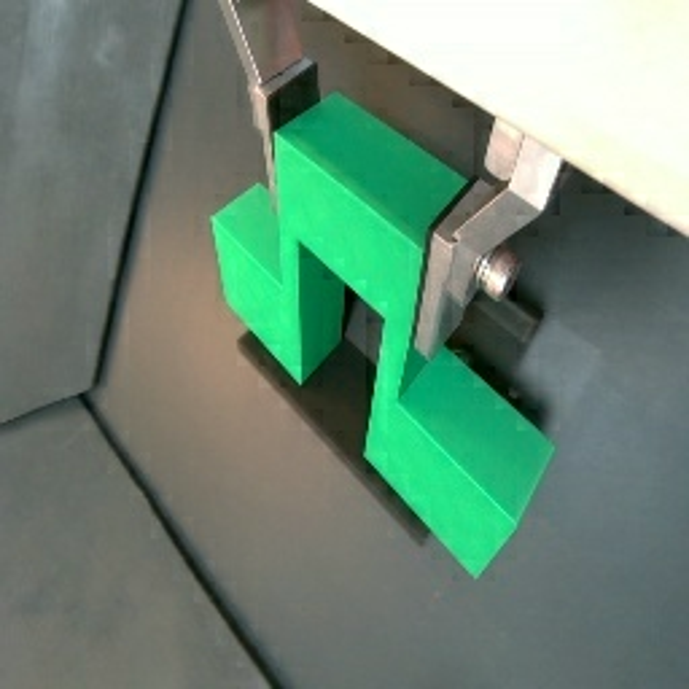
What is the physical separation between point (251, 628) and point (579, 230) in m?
0.266

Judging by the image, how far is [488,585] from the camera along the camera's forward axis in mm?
204

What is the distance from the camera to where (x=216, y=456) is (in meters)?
0.291

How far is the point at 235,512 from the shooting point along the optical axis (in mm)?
285

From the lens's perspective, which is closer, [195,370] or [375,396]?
[375,396]

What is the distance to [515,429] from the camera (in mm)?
154

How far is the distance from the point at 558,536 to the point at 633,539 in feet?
0.093

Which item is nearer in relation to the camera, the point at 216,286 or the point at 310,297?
the point at 310,297

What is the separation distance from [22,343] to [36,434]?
0.062m

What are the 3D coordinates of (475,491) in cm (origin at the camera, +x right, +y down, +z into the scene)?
(4.8, 3.8, 14.4)

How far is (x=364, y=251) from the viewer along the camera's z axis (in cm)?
13.2

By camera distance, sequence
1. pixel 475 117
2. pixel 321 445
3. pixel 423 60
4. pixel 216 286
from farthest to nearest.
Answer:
pixel 216 286 → pixel 321 445 → pixel 475 117 → pixel 423 60

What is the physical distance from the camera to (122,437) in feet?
1.124

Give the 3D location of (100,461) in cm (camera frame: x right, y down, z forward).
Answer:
(-19.0, 7.1, 33.6)

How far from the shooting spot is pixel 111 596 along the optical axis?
29.3cm

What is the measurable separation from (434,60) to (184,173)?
25.1 cm

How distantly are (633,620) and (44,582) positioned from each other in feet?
1.176

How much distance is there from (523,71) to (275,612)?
273mm

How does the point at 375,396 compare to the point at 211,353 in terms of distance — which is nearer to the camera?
the point at 375,396

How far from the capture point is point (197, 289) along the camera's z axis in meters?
0.289

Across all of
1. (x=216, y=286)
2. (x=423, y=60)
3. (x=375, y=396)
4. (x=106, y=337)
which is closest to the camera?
(x=423, y=60)

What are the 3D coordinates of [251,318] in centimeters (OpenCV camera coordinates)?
(-4.4, -1.0, 21.7)

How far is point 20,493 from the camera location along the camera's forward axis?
32.6cm
